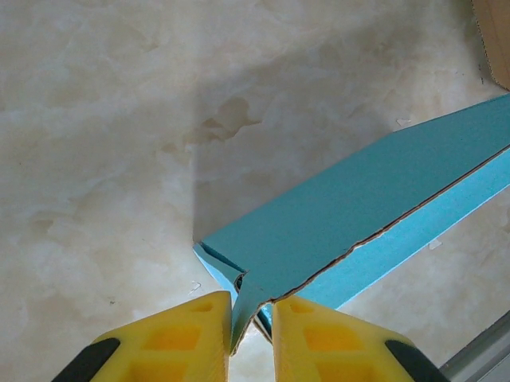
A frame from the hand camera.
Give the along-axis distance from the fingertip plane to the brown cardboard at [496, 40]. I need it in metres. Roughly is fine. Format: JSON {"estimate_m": 0.25}
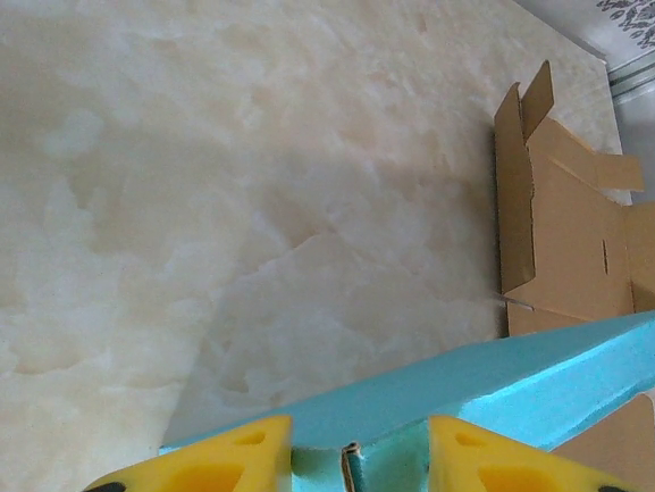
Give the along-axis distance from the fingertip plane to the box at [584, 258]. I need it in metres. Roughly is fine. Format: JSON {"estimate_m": 0.33}
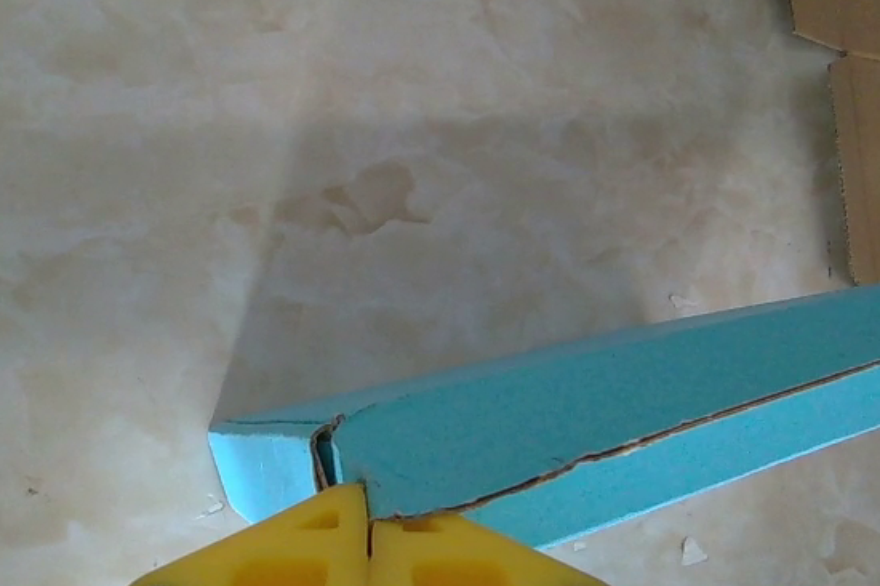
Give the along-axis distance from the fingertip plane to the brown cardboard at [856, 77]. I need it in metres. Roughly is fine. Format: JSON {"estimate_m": 0.32}
